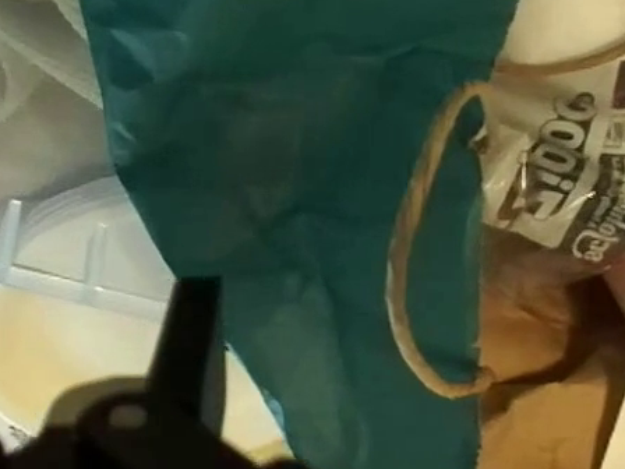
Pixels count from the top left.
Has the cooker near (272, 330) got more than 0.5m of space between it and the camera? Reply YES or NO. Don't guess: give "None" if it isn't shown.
None
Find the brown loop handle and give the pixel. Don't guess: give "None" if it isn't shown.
(401, 265)
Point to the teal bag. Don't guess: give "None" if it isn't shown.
(306, 27)
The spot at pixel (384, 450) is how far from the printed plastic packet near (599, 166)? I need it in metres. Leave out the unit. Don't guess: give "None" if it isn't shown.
0.120
